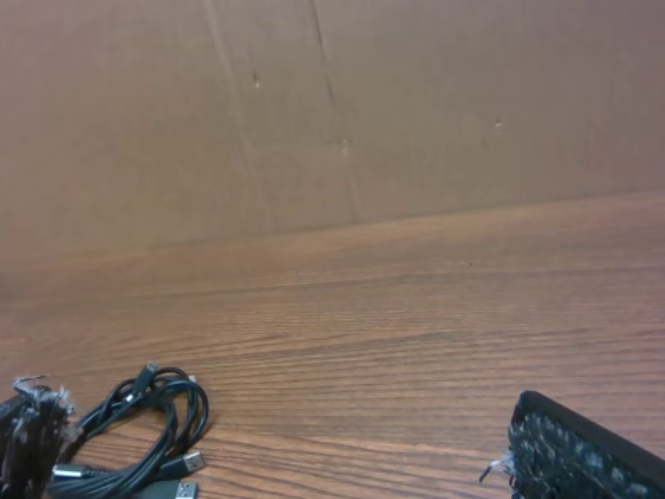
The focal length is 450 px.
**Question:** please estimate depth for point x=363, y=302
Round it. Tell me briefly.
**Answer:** The depth is 47 cm.

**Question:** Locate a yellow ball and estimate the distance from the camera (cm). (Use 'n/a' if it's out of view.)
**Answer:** n/a

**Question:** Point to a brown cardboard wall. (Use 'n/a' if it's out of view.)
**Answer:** x=409, y=111

